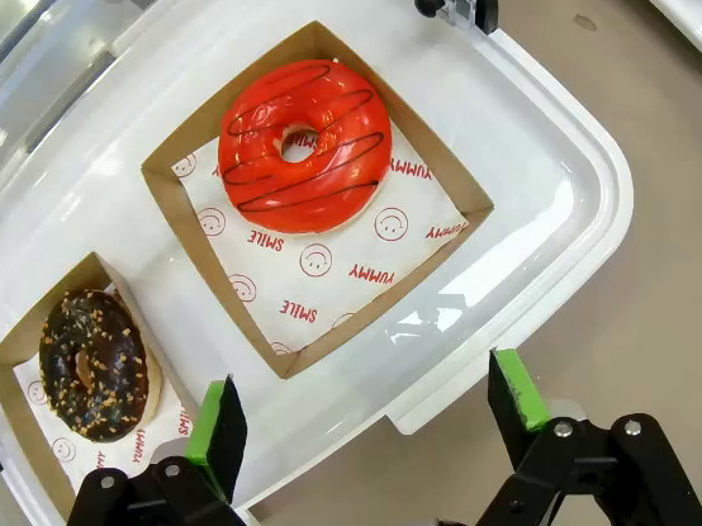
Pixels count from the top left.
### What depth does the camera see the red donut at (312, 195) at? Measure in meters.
That's 0.22 m.

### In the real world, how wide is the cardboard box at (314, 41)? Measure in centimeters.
My estimate is 14 cm.

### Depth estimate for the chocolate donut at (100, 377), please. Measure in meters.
0.22 m or so.

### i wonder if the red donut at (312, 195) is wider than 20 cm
No

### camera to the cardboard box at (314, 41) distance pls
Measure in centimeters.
Its depth is about 24 cm.

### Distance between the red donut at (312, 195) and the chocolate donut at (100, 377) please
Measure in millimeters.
I get 152 mm.

